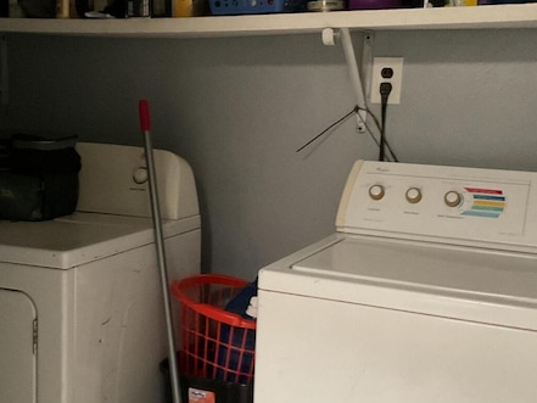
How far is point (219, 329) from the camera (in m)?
2.061
